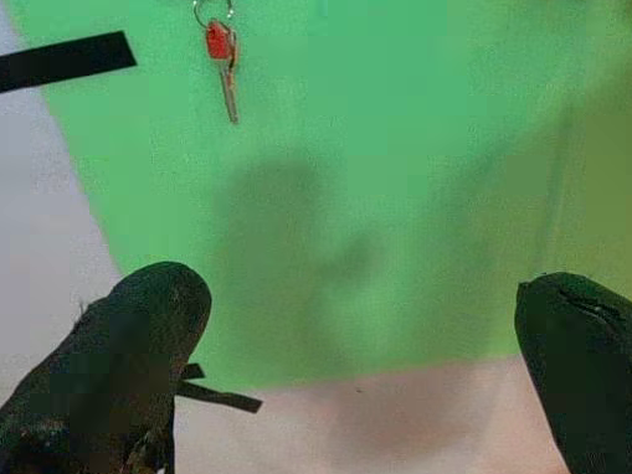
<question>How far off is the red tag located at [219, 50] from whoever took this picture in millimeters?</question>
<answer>About 262 millimeters.</answer>
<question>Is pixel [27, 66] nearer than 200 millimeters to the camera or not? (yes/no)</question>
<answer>No.</answer>
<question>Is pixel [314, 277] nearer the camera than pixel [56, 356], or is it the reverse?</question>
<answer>Pixel [56, 356].</answer>
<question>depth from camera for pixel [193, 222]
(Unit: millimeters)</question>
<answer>About 324 millimeters.</answer>
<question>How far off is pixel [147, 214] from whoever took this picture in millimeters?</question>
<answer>About 320 millimeters.</answer>
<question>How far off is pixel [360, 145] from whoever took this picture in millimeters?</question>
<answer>About 298 millimeters.</answer>
